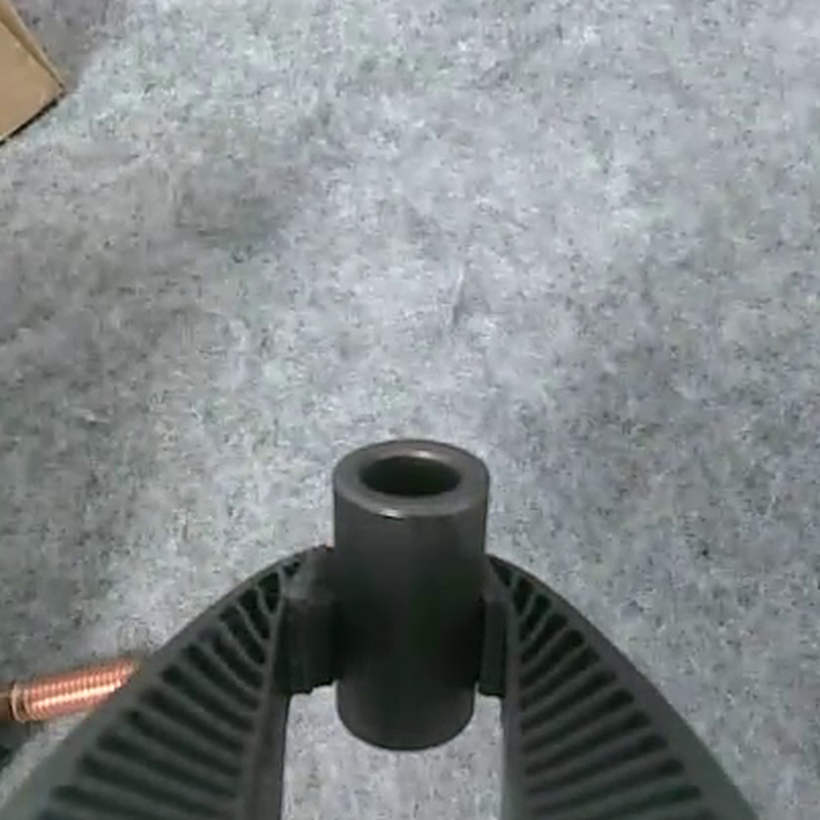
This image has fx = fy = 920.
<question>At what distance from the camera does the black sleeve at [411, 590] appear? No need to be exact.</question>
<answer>4 inches</answer>
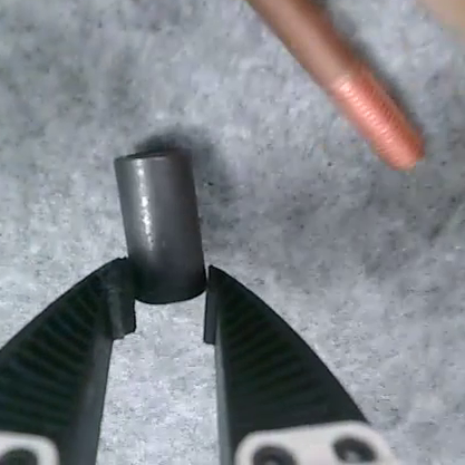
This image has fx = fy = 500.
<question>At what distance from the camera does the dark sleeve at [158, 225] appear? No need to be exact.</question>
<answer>4 inches</answer>
